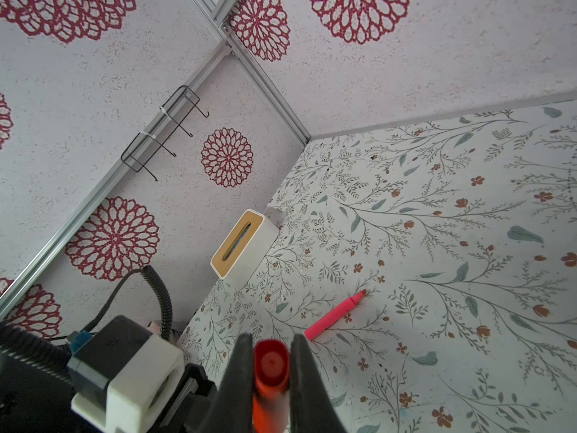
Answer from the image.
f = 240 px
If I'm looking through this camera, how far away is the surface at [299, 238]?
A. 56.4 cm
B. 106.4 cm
A
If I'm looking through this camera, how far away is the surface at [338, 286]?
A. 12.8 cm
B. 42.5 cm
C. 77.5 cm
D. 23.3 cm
B
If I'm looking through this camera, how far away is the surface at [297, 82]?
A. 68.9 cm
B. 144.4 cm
A
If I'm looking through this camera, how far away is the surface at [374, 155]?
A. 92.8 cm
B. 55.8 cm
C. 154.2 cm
B
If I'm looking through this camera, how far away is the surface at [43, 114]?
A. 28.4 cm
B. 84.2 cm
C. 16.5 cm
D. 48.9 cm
D
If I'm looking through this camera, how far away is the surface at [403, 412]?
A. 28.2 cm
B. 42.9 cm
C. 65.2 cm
A
